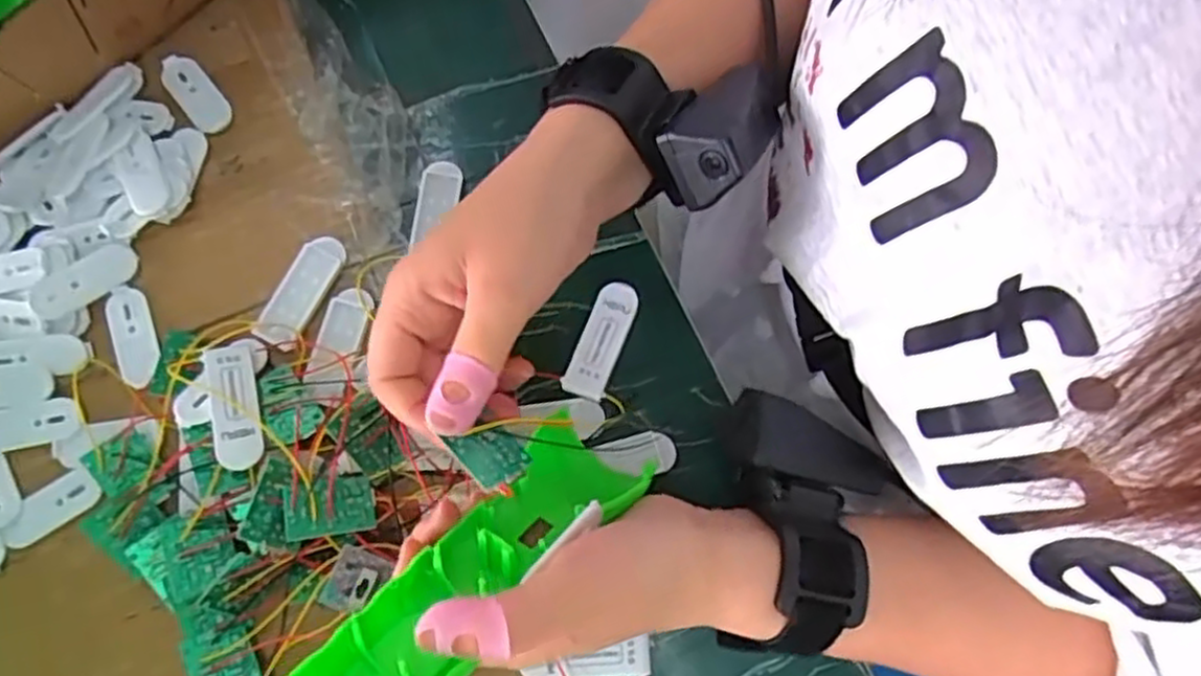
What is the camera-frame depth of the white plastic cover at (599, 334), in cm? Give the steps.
Edges: (624, 282), (579, 396)
True span across the line of sight ≈ 6.0 cm
Span in the image = sqrt((624 - 579)^2 + (396 - 282)^2) = 123 px
Focal length ≈ 770 px
Distance from the camera = focal length * true span / span in the image = 770 * 6.0 / 123 = 37.6 cm
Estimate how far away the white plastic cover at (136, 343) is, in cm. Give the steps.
Edges: (121, 285), (146, 387)
True span across the line of sight ≈ 5.0 cm
Span in the image = sqrt((146 - 121)^2 + (387 - 285)^2) = 105 px
Distance from the camera = focal length * true span / span in the image = 770 * 5.0 / 105 = 36.7 cm
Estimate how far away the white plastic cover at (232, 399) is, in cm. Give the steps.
Edges: (225, 346), (241, 471)
True span across the line of sight ≈ 5.7 cm
Span in the image = sqrt((241 - 225)^2 + (471 - 346)^2) = 126 px
Distance from the camera = focal length * true span / span in the image = 770 * 5.7 / 126 = 34.8 cm
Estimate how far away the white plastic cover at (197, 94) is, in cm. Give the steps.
Edges: (167, 56), (224, 130)
True span across the line of sight ≈ 4.8 cm
Span in the image = sqrt((224 - 167)^2 + (130 - 56)^2) = 93 px
Distance from the camera = focal length * true span / span in the image = 770 * 4.8 / 93 = 39.7 cm
